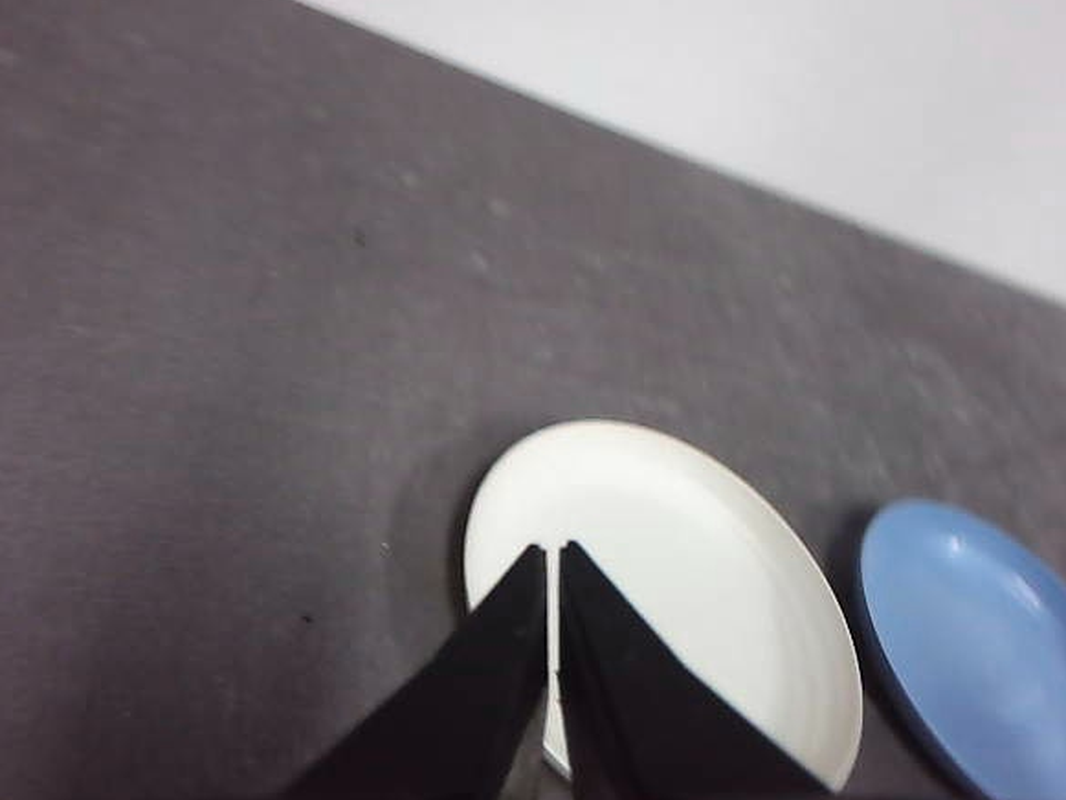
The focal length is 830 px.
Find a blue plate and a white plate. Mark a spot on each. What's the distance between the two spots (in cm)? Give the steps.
Blue plate: pixel (1008, 674), depth ~ 48.0 cm
White plate: pixel (690, 542), depth ~ 43.7 cm
Gap across the image ~ 20.6 cm
Depth gap = 48.0 - 43.7 = 4.3 cm
Distance = sqrt(gap across the image**2 + depth gap**2) = sqrt(20.6**2 + 4.3**2) = 21.0 cm
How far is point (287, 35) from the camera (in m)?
0.61
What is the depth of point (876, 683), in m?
0.43
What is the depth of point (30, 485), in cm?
30.6
